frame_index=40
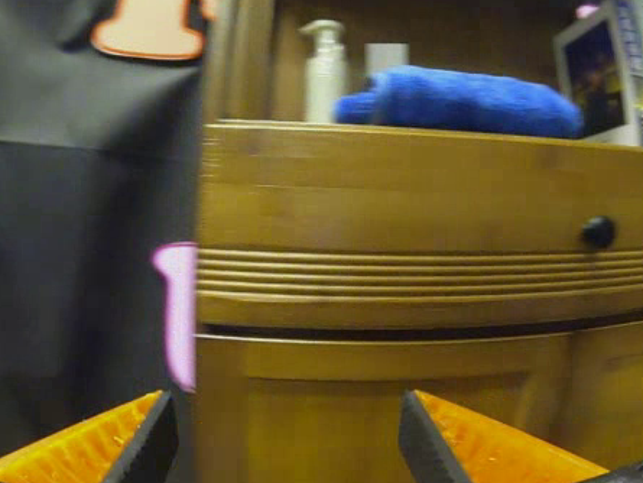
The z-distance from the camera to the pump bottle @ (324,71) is 512 millimetres.
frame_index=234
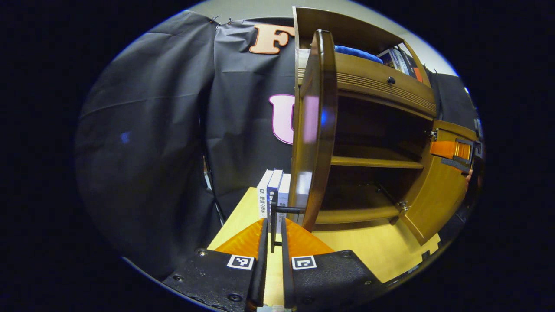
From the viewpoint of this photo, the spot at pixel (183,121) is 391 millimetres away.
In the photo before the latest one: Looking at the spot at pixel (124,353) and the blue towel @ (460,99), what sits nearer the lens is the blue towel @ (460,99).
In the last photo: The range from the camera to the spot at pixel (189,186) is 495 millimetres.
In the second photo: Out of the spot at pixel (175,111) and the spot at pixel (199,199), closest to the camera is the spot at pixel (175,111).
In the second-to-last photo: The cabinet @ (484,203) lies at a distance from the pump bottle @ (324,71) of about 318 millimetres.
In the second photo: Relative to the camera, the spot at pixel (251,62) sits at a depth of 541 millimetres.
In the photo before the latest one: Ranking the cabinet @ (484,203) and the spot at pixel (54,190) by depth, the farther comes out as the spot at pixel (54,190).
